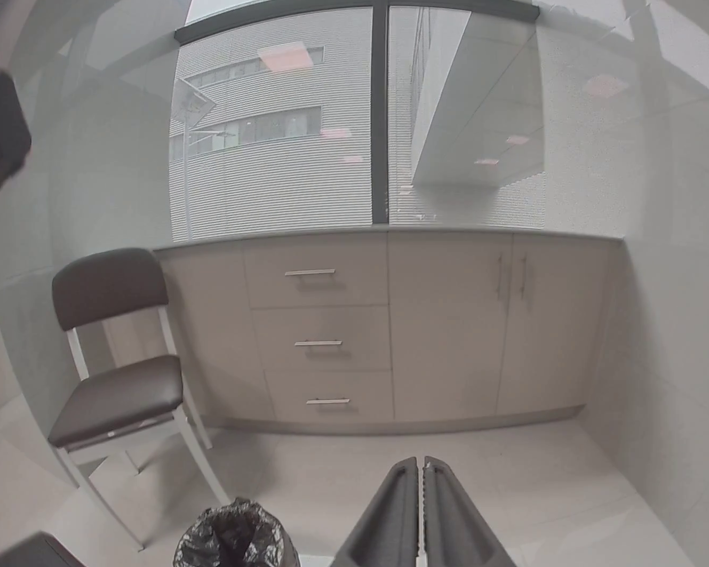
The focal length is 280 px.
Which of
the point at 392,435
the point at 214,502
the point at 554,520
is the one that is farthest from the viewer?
the point at 392,435

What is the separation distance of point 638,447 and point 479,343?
662 mm

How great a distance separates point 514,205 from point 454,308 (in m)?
0.725

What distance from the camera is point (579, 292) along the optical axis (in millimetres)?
715

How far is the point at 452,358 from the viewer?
0.826 meters

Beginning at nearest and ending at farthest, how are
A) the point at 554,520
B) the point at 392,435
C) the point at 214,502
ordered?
the point at 554,520
the point at 214,502
the point at 392,435

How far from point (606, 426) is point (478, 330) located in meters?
0.652

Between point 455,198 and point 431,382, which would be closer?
point 431,382

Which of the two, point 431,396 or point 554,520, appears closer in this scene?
point 554,520

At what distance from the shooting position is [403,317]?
82.1 centimetres

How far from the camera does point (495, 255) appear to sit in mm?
741

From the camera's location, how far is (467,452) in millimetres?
830

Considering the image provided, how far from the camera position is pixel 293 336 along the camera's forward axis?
88.9 centimetres

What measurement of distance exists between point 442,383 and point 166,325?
3.158 ft

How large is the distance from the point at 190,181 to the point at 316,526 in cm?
173.1

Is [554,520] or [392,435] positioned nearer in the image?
[554,520]

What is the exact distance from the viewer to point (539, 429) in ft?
2.829

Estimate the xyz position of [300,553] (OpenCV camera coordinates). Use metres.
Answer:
(-0.188, 0.703, 0.539)

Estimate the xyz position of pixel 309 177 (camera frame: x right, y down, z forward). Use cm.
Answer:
(-23.5, -52.3, 136.6)

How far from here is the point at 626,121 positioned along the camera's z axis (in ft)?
1.841

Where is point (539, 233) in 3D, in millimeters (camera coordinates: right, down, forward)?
(543, -165, 704)

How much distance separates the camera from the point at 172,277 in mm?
916

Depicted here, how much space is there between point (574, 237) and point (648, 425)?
65.5cm
